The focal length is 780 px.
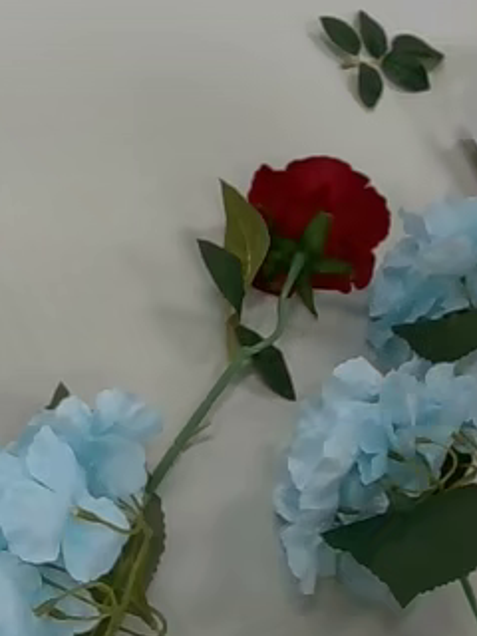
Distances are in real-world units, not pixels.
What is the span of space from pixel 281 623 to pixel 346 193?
0.255m

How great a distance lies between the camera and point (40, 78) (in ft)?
1.665

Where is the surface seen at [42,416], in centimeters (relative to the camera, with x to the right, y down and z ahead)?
(-9.7, 4.9, 37.9)

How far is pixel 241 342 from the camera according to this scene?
0.471 meters

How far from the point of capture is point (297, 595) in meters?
0.416

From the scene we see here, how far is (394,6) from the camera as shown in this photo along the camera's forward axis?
77.7 centimetres

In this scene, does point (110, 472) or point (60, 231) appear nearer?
point (110, 472)

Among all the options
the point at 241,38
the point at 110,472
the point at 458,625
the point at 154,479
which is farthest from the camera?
the point at 241,38

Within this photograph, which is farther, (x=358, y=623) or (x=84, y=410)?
(x=358, y=623)

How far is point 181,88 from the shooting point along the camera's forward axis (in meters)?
0.570

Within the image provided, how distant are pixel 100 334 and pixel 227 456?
9.9cm

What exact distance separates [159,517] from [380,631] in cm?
14.4

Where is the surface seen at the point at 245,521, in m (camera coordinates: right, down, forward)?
(0.004, 0.112, 0.423)

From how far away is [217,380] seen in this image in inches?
18.13

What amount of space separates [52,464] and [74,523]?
25 mm

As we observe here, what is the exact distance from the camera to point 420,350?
18.13 inches

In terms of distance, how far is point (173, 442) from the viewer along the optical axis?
0.425 metres

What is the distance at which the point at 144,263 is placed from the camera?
18.70 inches

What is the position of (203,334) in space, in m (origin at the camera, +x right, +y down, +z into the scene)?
(-0.021, 0.011, 0.471)

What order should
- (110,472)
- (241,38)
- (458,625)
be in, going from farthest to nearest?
(241,38)
(458,625)
(110,472)

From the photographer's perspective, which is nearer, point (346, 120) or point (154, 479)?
point (154, 479)

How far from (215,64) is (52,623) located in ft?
1.444
